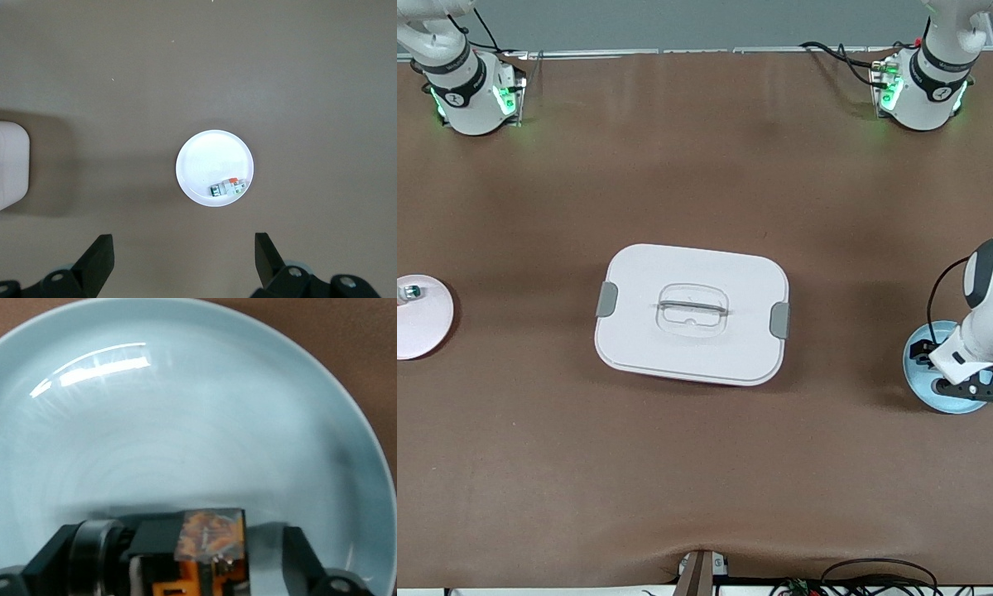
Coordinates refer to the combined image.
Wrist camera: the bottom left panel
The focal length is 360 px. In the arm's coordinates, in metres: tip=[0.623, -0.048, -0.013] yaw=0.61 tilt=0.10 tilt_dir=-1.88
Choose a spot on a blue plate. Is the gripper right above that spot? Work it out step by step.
Blue plate: at (16, 418)
Going straight down, the gripper lands at: (181, 547)
Offset right in the image ≈ -0.064 m
Offset up in the image ≈ 0.063 m
Image right, in the arm's axes = (cos(yaw), sin(yaw)) = (cos(0.61), sin(0.61)) = (0.820, 0.573)
Image up, in the arm's axes = (-sin(yaw), cos(yaw)) = (-0.573, 0.820)
Move = offset right × image right + offset up × image up = -0.064 × (0.820, 0.573) + 0.063 × (-0.573, 0.820) = (-0.089, 0.015) m
Goal = tip + move = (0.623, -0.048) + (-0.089, 0.015) = (0.534, -0.033) m
Distance to move = √((-0.089)² + 0.015²) = 0.090 m
Lined up (within 0.02 m)? 0.090 ≥ 0.02, so no
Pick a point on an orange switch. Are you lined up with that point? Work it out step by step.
Orange switch: at (193, 571)
Going straight down, the gripper lands at: (181, 547)
Offset right in the image ≈ 0.010 m
Offset up in the image ≈ 0.016 m (as if seen from straight overhead; perspective puts the point's pixel below the landing spot)
Image right, in the arm's axes = (cos(yaw), sin(yaw)) = (cos(0.61), sin(0.61)) = (0.820, 0.573)
Image up, in the arm's axes = (-sin(yaw), cos(yaw)) = (-0.573, 0.820)
Move = offset right × image right + offset up × image up = 0.010 × (0.820, 0.573) + 0.016 × (-0.573, 0.820) = (-0.001, 0.019) m
Goal = tip + move = (0.623, -0.048) + (-0.001, 0.019) = (0.622, -0.029) m
Distance to move = √((-0.001)² + 0.019²) = 0.019 m
Lined up (within 0.02 m)? 0.019 < 0.02, so yes
